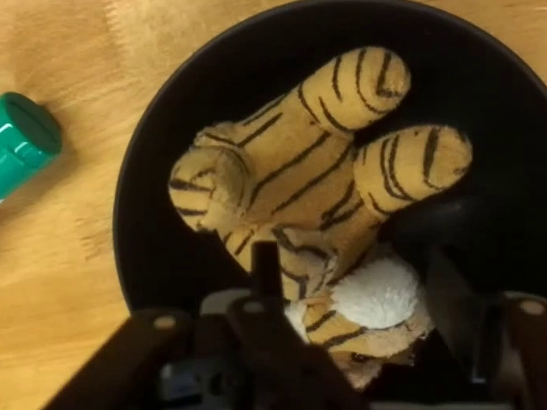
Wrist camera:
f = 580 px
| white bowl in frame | No. |
| camera range to the spot at (x=112, y=392) | 0.10 meters. |
| estimated depth of the spot at (x=150, y=381) | 0.10 meters. |
| range to the bowl located at (x=518, y=166) | 0.22 meters. |
